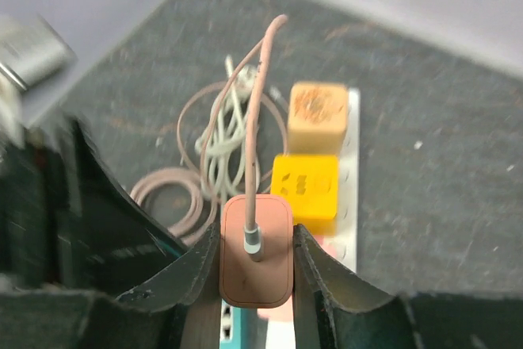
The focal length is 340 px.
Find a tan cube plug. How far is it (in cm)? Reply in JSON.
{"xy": [318, 99], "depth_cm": 33.2}
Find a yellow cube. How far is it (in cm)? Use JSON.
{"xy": [304, 178], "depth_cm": 30.5}
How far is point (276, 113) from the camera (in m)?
0.446
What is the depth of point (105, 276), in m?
0.185
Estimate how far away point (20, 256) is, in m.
0.161
